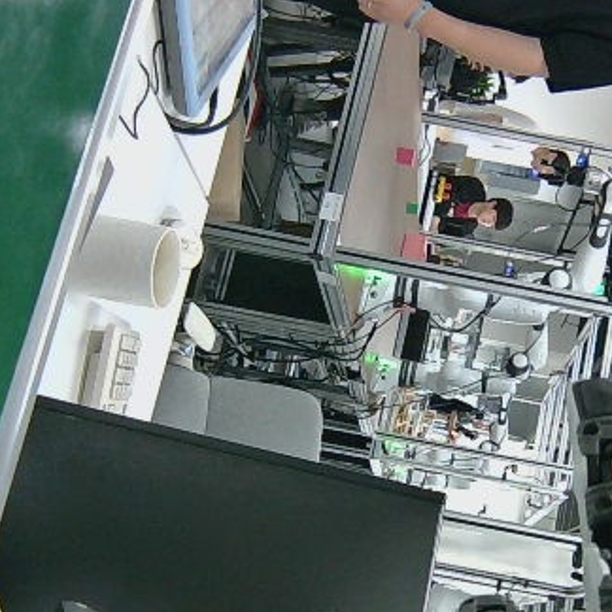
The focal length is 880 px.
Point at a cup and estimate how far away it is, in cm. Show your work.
Position in the image: (125, 261)
Edge pixels: (120, 301), (133, 221)
Span in pixels = sqrt((133 - 120)^2 + (301 - 221)^2) = 81 px
Physical span ≈ 8.0 cm
Distance = focal length * physical span / span in pixels = 880 * 8.0 / 81 = 86.9 cm
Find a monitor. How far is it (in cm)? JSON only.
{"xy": [184, 544], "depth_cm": 56.8}
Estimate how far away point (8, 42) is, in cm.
22.3
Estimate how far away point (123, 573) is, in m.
0.601
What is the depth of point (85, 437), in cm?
52.8
